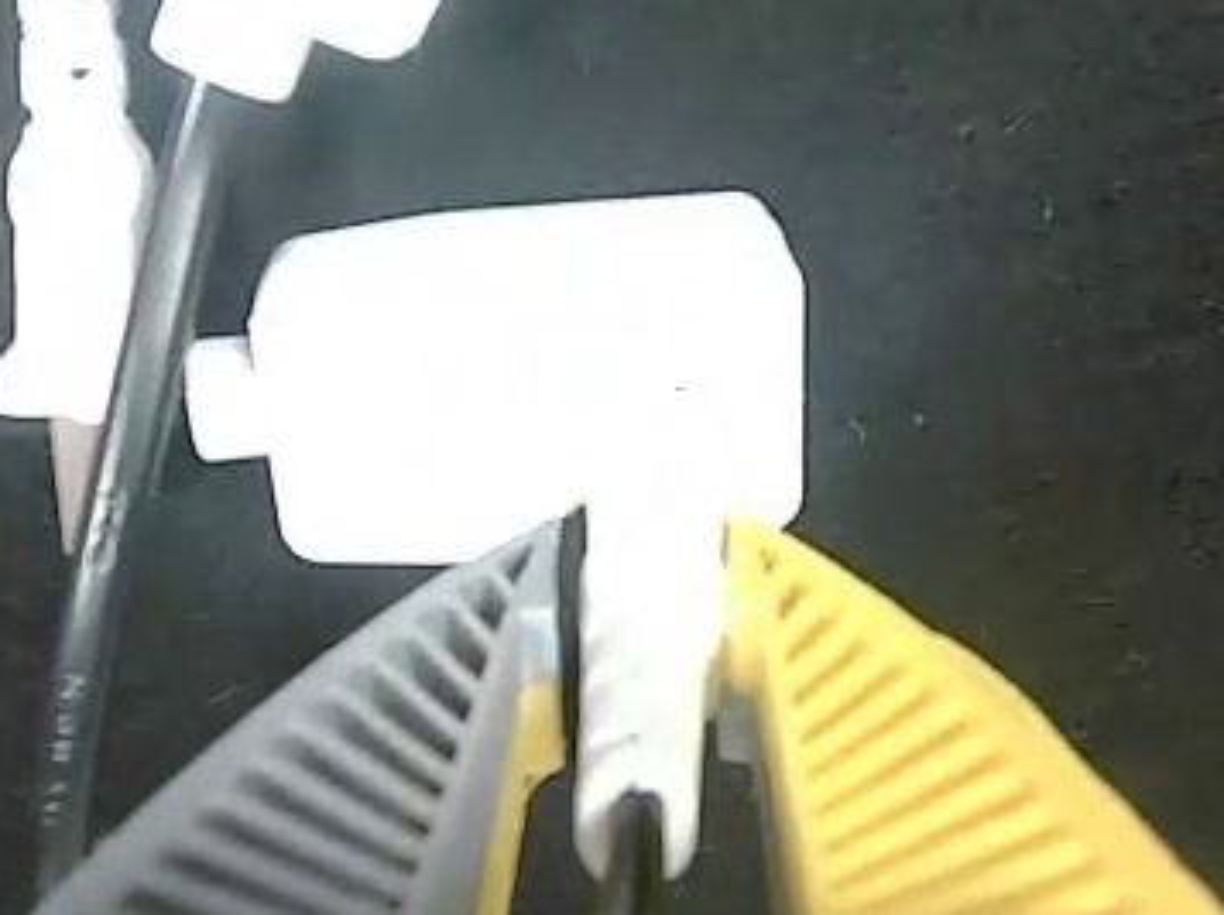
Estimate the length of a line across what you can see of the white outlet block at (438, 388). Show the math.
Actual size ~ 5.6 cm
Opposite edges: (191, 416), (804, 347)
Apparent size = sqrt((804 - 191)**2 + (416 - 347)**2) = 617 px
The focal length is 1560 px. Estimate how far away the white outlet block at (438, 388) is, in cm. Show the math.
Depth = focal length * actual size / apparent size = 1560 * 5.6 / 617 = 14.2 cm
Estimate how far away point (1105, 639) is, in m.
0.183
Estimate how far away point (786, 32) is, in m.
0.150
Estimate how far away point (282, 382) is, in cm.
13.9
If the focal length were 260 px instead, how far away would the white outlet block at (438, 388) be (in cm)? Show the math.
Depth = focal length * actual size / apparent size = 260 * 5.6 / 617 = 2.4 cm
